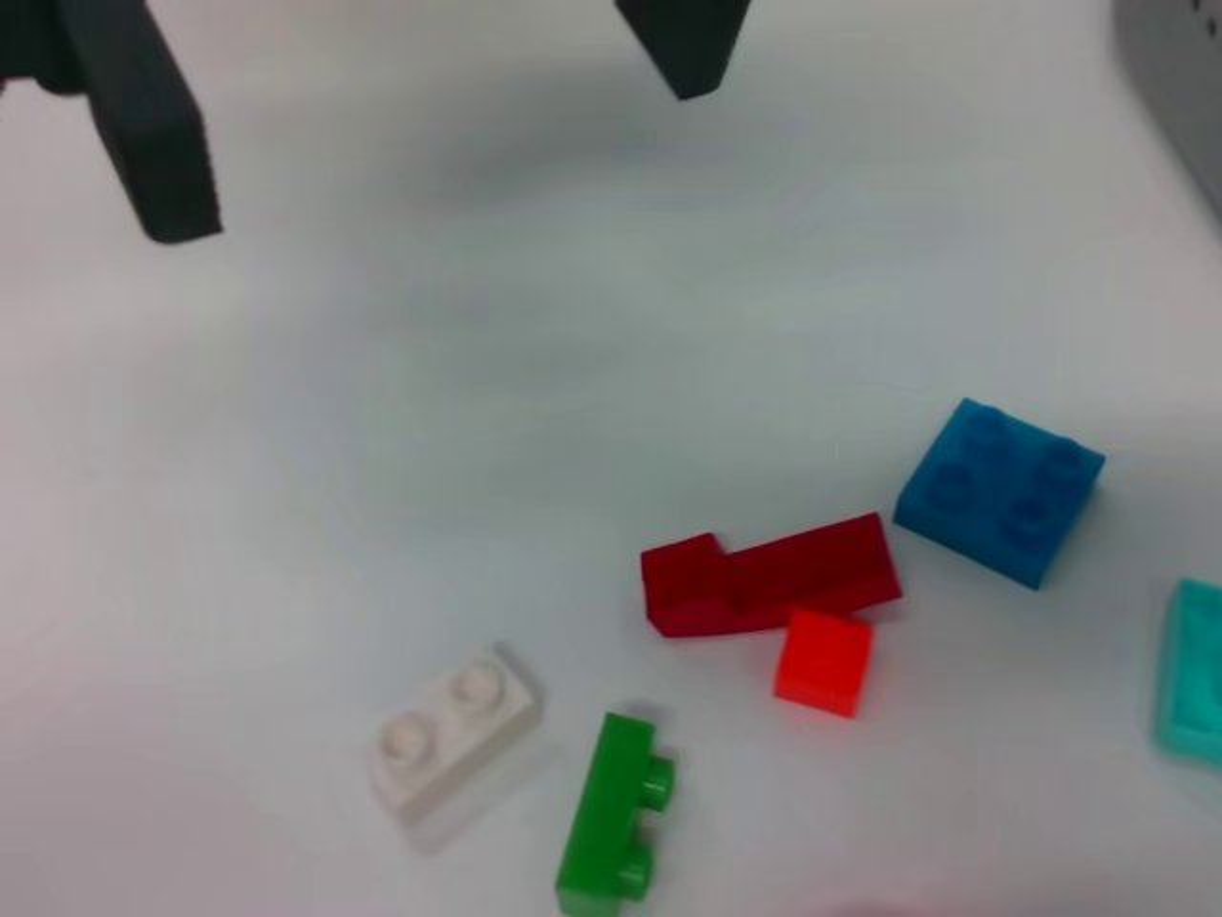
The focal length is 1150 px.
which nearer the blue block near (997,490) vs the green block near (615,839) = green block
the small red block near (827,660) width estimate (mm) = 16
viewer distance to the white block near (453,728) (mm) = 216
the dark red block near (764,575) depth (mm) = 226
the small red block near (827,660) camera range (mm) = 216
the blue block near (997,490)–the small red block near (827,660) distance (mm) = 52
